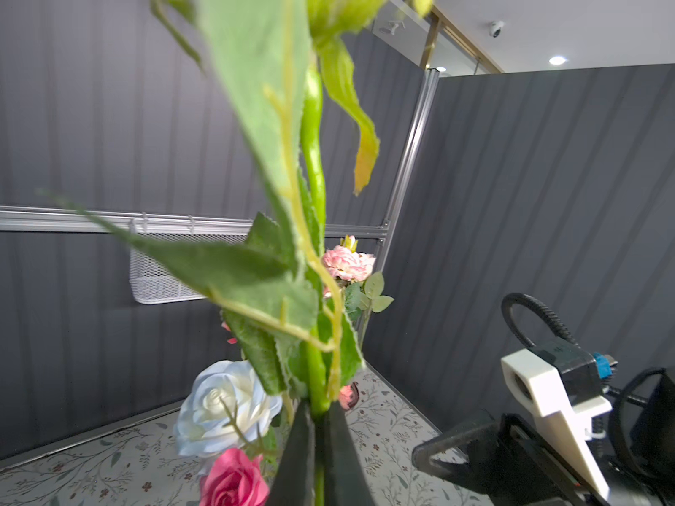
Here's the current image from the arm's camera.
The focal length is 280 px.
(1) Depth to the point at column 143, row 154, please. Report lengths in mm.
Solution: About 497 millimetres from the camera.
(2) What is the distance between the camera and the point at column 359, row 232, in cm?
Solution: About 94.4 centimetres from the camera.
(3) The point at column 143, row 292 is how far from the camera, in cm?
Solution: Estimated at 47.9 centimetres.
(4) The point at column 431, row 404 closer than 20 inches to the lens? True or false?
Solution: false
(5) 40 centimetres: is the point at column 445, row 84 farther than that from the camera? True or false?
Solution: true
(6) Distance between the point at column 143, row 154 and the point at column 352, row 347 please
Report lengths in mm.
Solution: Roughly 578 millimetres.
